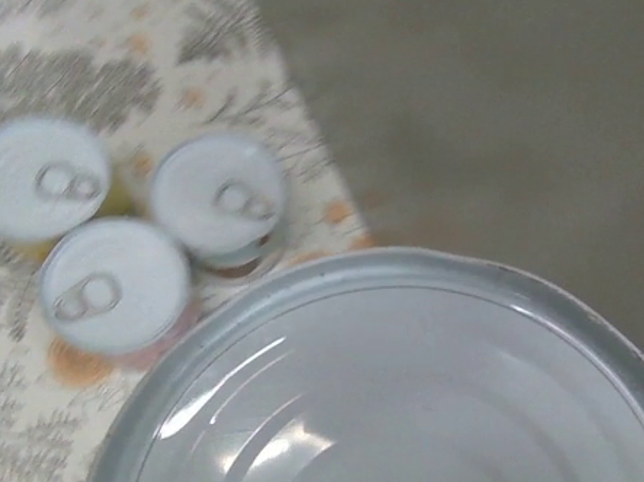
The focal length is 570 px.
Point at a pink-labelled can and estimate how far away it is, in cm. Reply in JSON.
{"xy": [118, 298], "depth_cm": 29.5}
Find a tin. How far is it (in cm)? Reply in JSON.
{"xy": [406, 447], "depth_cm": 7.8}
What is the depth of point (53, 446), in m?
0.324
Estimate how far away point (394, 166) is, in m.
0.299
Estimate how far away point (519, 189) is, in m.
0.201
